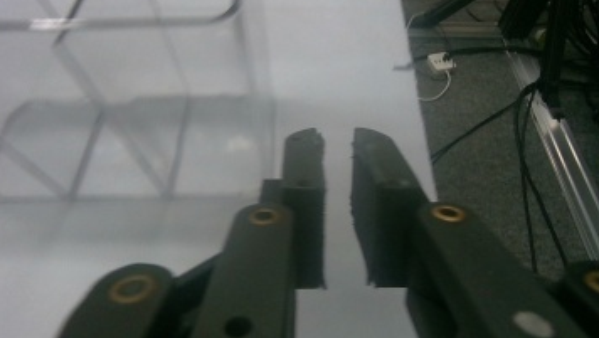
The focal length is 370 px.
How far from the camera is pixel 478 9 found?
1.310 metres

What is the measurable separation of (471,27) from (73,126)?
1.379 metres

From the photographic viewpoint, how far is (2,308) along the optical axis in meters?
0.136

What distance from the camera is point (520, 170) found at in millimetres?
934

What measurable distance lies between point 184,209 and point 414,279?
10.6 cm

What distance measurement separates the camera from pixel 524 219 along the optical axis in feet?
2.828

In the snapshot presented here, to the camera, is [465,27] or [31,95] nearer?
[31,95]

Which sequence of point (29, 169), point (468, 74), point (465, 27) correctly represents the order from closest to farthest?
point (29, 169)
point (468, 74)
point (465, 27)

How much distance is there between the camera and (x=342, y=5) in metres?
0.223

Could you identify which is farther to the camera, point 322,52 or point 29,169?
point 322,52

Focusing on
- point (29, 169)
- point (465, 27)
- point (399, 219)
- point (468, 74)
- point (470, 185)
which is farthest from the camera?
point (465, 27)

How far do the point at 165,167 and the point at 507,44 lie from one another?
1.355m

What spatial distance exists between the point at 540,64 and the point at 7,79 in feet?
4.166

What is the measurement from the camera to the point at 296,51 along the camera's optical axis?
0.203m

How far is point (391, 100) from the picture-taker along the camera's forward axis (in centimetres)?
18.2

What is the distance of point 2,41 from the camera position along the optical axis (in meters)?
0.216

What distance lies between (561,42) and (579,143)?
0.311m

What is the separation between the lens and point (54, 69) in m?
0.202

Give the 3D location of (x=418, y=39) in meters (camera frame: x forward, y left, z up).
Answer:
(1.231, -0.406, 0.444)

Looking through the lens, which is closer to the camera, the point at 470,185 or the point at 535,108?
the point at 470,185

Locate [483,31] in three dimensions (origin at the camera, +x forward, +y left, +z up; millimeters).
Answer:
(1244, -642, 481)

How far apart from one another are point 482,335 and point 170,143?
0.154m

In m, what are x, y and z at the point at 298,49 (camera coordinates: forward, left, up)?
(0.204, 0.000, 0.067)
